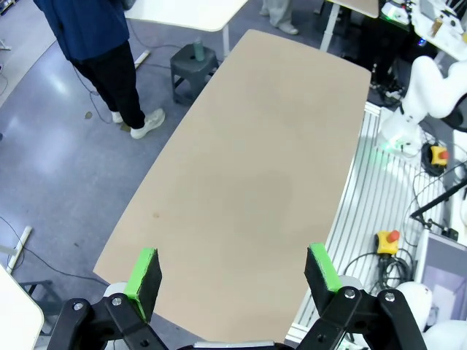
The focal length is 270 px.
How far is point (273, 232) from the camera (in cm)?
75.5
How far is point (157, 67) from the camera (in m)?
2.222
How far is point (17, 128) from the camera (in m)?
2.054
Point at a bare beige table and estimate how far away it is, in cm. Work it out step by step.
Position in the image: (255, 160)
Edge pixels: (165, 144), (331, 227)
Apparent span = sqrt((331 - 165)^2 + (227 - 144)^2) = 186 px
Physical span: about 59.7 cm
Depth = focal length * physical span / apparent span = 270 * 59.7 / 186 = 86.7 cm
